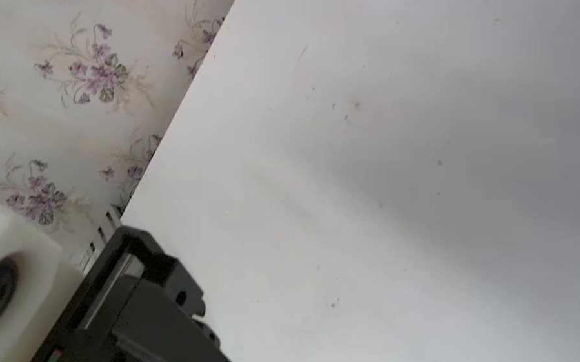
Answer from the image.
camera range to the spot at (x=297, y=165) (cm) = 45.5
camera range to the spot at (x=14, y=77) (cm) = 53.6
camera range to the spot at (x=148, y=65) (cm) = 64.5
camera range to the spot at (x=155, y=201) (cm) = 60.0
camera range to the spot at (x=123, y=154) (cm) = 67.9
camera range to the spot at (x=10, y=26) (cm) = 50.9
